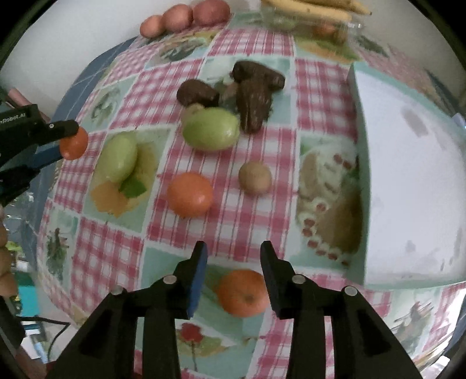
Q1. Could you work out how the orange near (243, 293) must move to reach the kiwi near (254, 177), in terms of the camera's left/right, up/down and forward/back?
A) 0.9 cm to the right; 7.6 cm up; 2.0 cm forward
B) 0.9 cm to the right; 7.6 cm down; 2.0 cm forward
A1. A)

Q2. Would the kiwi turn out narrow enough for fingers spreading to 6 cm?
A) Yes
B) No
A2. A)

